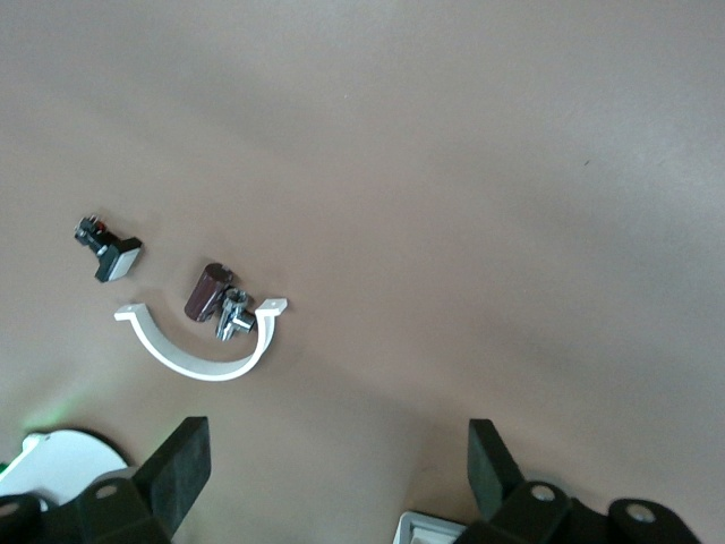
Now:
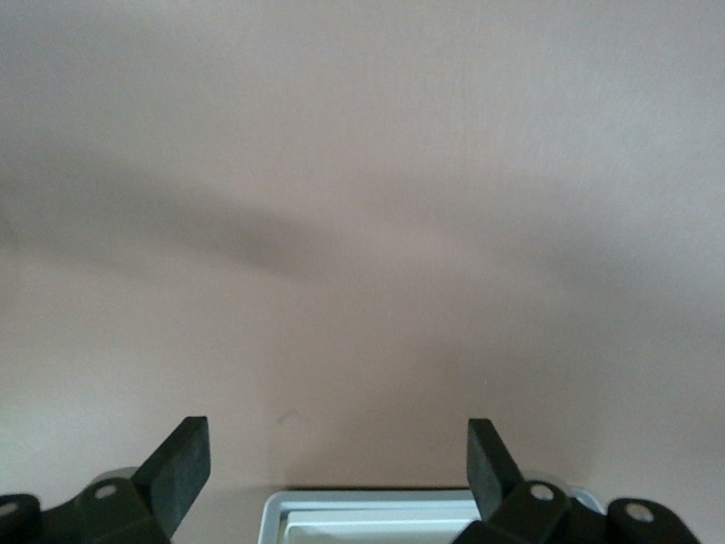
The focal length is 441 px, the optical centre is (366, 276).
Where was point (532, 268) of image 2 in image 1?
[617, 425]
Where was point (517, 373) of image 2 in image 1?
[589, 482]
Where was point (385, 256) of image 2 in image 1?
[524, 398]
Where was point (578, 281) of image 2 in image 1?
[646, 440]
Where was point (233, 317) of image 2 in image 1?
[418, 408]
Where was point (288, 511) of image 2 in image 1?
[413, 526]
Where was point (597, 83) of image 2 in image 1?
[687, 340]
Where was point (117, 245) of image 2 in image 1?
[366, 357]
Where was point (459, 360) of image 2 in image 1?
[552, 465]
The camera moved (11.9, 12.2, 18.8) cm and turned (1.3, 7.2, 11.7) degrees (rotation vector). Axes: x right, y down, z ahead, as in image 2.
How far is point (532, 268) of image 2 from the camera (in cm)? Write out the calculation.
Match in image 1: (617, 425)
Lens distortion: small
With the camera's turn undone = (617, 425) rotated by (-1.3, -7.2, -11.7) degrees = (574, 381)
Disparity in y = 381 - 268 = 113 px
Pixels from centre = 381 - 276 = 105 px
Depth = (focal length * move down - pixels from centre * move ahead) / disparity = (441 * 12.2 - 105 * 18.8) / 113 = (5380.2 - 1974) / 113 = 3406.2 / 113 = 30.1 cm
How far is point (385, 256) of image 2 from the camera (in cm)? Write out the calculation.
Match in image 1: (524, 398)
Lens distortion: small
With the camera's turn undone = (524, 398) rotated by (-1.3, -7.2, -11.7) degrees = (486, 376)
Disparity in y = 376 - 256 = 120 px
Pixels from centre = 376 - 276 = 100 px
Depth = (focal length * move down - pixels from centre * move ahead) / disparity = (441 * 12.2 - 100 * 18.8) / 120 = (5380.2 - 1880) / 120 = 3500.2 / 120 = 29.2 cm
